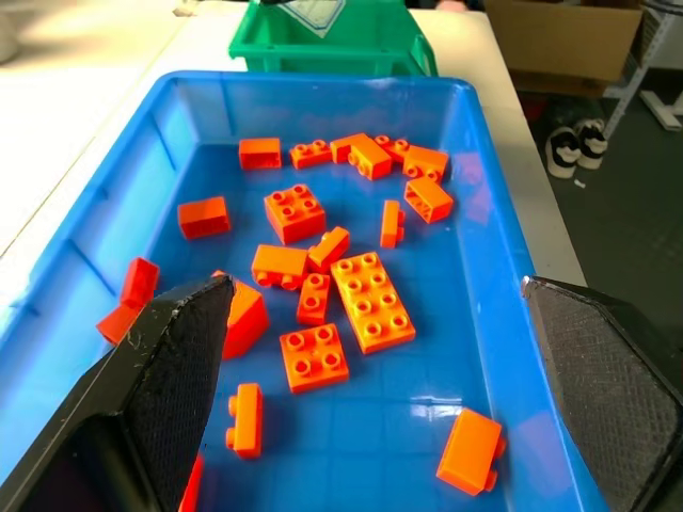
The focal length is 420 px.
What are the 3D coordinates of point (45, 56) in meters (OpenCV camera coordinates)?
(-0.326, -0.224, 0.463)

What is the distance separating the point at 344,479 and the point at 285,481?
26 mm

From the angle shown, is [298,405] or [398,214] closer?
[298,405]

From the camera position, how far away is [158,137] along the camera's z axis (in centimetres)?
29.0

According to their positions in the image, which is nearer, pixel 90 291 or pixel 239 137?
pixel 90 291

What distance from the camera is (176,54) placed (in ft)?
1.539

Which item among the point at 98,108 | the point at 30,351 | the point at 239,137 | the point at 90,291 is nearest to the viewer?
the point at 30,351

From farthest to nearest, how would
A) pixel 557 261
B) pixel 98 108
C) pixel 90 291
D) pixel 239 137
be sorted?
pixel 98 108 → pixel 239 137 → pixel 557 261 → pixel 90 291

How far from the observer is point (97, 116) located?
37.5cm

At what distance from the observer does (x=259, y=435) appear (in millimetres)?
195

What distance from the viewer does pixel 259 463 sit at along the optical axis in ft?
0.630

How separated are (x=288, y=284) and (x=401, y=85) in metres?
0.176

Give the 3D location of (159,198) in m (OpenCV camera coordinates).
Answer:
(-0.123, -0.040, 0.287)

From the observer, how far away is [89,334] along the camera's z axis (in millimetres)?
214

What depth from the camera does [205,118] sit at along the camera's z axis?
1.092 feet

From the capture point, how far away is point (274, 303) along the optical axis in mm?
247

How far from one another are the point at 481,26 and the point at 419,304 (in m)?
0.462

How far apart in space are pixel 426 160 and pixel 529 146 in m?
0.111

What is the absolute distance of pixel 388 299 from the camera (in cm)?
23.7

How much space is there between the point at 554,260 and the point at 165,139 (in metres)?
0.278

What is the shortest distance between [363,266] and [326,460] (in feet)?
0.353

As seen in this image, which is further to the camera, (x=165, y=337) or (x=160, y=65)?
(x=160, y=65)

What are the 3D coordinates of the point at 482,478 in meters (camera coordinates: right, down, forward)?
(0.059, 0.092, 0.174)
